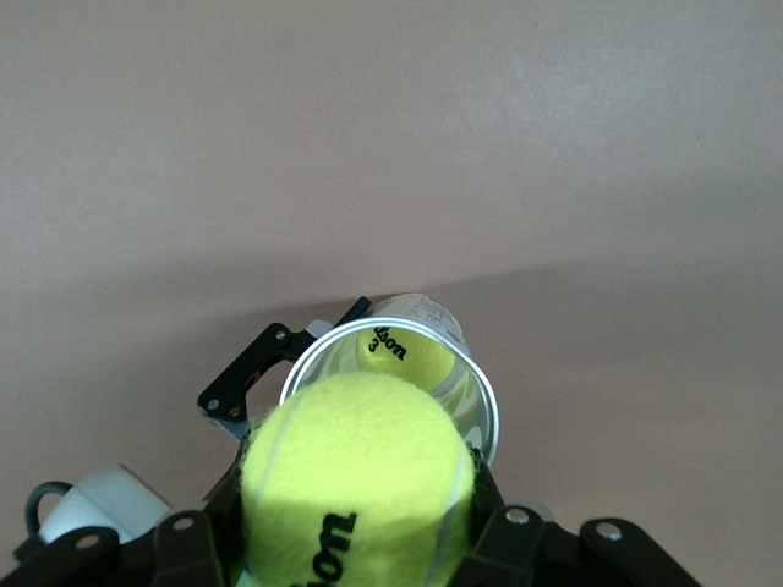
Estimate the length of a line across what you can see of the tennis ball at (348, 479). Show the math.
True size: about 6.2 cm
Edges: (239, 479), (475, 479)
Size in the image = 475 - 239 = 236 px
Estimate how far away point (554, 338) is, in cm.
37.1
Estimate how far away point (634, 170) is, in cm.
34.6
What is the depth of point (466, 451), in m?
0.13
